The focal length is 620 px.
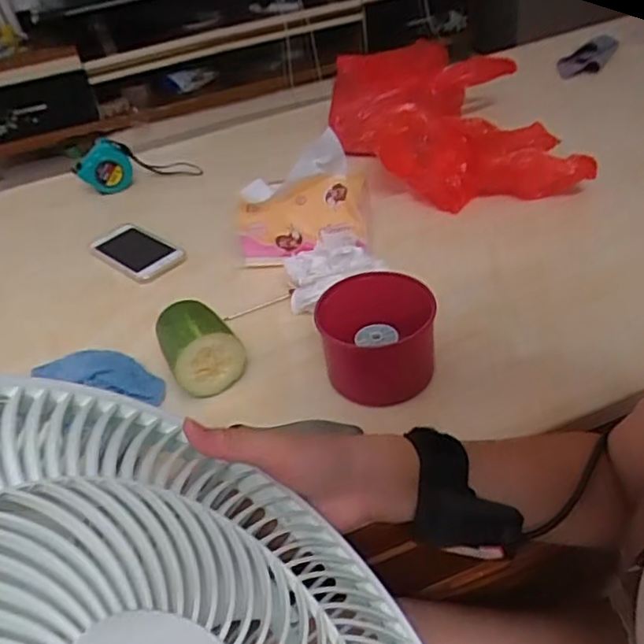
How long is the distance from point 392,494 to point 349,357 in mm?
139

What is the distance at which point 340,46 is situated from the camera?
206.6cm

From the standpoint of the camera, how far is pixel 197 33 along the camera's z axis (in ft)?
6.248

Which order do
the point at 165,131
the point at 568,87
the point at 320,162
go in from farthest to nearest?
the point at 165,131
the point at 568,87
the point at 320,162

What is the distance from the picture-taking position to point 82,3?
174.0cm

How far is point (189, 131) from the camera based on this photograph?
2.219 m

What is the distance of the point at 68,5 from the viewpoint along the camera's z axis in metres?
1.763

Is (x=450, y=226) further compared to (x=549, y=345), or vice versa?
(x=450, y=226)

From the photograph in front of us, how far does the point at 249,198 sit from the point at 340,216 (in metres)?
0.101

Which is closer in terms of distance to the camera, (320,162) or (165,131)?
(320,162)

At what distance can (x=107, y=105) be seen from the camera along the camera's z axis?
2.028m

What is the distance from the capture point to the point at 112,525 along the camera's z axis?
10.56 inches

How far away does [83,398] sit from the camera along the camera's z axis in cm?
33.1

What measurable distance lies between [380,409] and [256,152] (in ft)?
1.987

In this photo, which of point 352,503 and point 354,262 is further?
point 354,262

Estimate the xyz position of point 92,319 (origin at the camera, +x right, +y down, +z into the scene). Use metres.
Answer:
(-0.258, -0.003, 0.700)

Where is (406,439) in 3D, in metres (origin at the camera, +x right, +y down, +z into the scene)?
(0.055, 0.077, 0.405)

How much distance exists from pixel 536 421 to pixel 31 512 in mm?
385

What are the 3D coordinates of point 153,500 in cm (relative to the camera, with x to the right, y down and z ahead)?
(-8.0, 8.5, 29.7)

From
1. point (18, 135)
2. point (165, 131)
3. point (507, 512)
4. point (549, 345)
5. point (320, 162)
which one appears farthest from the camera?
point (165, 131)

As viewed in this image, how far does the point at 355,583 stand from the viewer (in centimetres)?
36.2

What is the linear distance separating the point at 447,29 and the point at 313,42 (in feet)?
1.443

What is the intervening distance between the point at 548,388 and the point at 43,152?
6.569 ft
